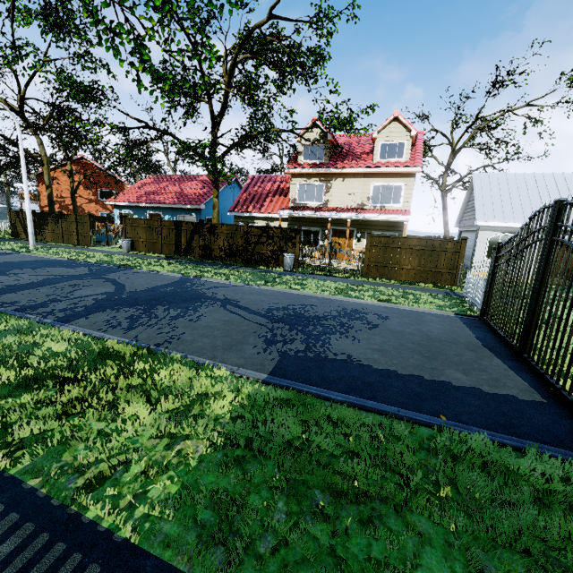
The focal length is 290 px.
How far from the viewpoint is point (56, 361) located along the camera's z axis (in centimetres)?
482

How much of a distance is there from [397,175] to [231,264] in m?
11.6

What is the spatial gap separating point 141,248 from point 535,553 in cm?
2292

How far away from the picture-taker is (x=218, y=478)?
2.89 meters

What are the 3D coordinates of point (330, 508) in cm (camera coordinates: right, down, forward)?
(41, 206, 266)

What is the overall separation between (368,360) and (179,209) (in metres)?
23.1

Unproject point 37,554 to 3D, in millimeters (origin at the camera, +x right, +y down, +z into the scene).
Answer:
(-1848, 1987, 2123)

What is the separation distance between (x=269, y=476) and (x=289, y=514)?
1.41ft

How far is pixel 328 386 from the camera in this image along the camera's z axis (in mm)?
4934

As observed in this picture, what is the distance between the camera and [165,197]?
997 inches

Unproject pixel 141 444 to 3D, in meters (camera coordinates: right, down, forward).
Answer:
(-1.65, 1.80, 3.27)

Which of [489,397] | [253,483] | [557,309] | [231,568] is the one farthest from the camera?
[557,309]

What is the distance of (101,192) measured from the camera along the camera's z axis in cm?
3916

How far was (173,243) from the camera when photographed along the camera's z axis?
19.7 meters

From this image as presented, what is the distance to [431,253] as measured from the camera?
1424cm

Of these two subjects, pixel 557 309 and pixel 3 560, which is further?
pixel 557 309

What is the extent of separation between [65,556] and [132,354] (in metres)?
3.64

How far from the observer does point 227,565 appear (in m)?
2.14

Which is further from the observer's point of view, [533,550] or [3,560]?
[533,550]

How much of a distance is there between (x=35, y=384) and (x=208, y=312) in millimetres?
4456

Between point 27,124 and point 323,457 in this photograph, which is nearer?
point 323,457

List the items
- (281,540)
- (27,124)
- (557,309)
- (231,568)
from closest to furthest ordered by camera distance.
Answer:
(231,568) < (281,540) < (557,309) < (27,124)

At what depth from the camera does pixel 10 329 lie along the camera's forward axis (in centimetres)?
613
